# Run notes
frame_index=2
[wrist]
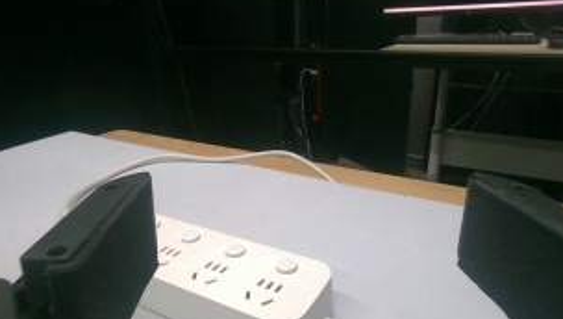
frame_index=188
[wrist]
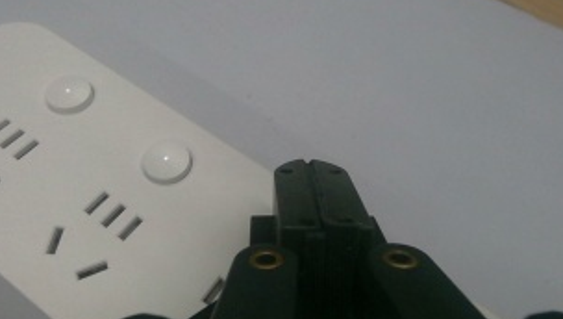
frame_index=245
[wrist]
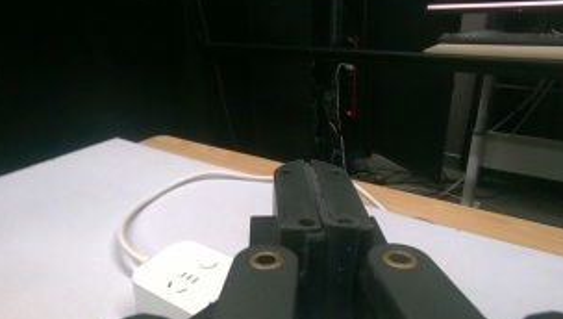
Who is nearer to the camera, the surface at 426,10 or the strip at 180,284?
the strip at 180,284
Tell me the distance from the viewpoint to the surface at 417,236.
42.3cm
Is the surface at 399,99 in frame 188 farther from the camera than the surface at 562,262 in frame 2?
yes
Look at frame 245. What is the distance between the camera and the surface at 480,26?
159.7cm
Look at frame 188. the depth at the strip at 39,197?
11.0cm
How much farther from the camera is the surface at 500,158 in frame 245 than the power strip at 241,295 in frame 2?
140.7cm
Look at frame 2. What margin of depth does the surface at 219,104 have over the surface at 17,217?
143.9cm
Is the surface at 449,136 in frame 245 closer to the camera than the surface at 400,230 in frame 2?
no
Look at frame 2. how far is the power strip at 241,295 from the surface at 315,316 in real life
4.6cm
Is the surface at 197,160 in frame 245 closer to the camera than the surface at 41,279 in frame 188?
no
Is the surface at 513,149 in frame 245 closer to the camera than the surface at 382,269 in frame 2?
no
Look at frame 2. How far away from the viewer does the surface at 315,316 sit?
24.1cm
